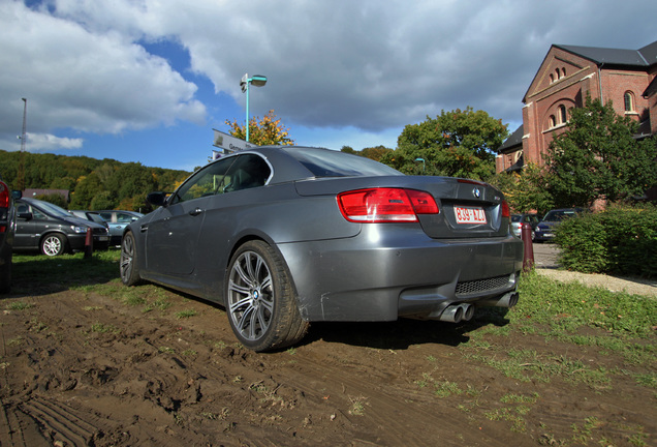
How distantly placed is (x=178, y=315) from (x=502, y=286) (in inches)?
118

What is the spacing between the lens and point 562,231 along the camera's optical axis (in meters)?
7.71

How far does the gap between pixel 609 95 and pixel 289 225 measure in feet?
135

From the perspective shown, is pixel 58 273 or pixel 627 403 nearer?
pixel 627 403

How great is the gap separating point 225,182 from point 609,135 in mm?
31987

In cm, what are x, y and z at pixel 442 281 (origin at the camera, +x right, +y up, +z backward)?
(71, -36, -246)

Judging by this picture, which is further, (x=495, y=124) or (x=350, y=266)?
(x=495, y=124)

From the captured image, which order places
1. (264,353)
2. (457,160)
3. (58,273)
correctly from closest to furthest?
(264,353) < (58,273) < (457,160)

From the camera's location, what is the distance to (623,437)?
1.83m

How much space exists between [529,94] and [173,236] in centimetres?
4600

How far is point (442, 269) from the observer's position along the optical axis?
8.04 ft

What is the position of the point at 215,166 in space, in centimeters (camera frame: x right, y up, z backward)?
(-117, 59, -409)

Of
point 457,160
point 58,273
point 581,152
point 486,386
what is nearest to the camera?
point 486,386

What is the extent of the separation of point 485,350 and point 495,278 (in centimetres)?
59

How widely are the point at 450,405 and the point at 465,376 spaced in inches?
17.2

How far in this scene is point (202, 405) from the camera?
2.06 meters

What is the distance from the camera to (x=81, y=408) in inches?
77.3

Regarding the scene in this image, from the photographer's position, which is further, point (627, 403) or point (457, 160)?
point (457, 160)

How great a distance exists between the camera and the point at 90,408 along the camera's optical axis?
196 cm

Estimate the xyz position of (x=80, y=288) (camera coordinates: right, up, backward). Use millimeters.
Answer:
(-3373, -876, -5379)

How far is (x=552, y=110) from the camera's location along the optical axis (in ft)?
129

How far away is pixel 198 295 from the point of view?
3715 mm

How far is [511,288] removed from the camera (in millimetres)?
3008
